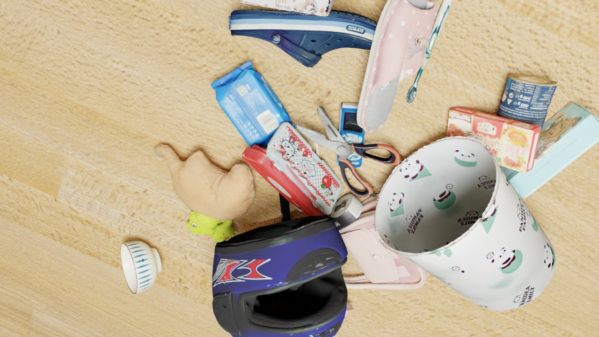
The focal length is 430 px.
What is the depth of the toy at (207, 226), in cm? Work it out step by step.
Edges: (186, 222), (235, 234)
True size parallel to the image plane: about 10.8 cm
Size in the image = sqrt((235 - 186)^2 + (234 - 222)^2) = 50 px
Distance from the camera = focal length * true size / size in the image = 430 * 10.8 / 50 = 92.9 cm
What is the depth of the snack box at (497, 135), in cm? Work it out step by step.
Edges: (447, 128), (536, 150)
True size parallel to the image plane: about 15.6 cm
Size in the image = sqrt((536 - 447)^2 + (150 - 128)^2) = 92 px
Distance from the camera = focal length * true size / size in the image = 430 * 15.6 / 92 = 72.9 cm
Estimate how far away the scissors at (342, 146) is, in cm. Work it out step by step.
Edges: (299, 125), (363, 197)
True size parallel to the image plane: about 18.1 cm
Size in the image = sqrt((363 - 299)^2 + (197 - 125)^2) = 96 px
Distance from the camera = focal length * true size / size in the image = 430 * 18.1 / 96 = 81.1 cm
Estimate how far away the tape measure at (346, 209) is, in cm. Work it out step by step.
Edges: (332, 220), (360, 201)
True size parallel to the image plane: about 6.7 cm
Size in the image = sqrt((360 - 332)^2 + (220 - 201)^2) = 34 px
Distance from the camera = focal length * true size / size in the image = 430 * 6.7 / 34 = 84.7 cm
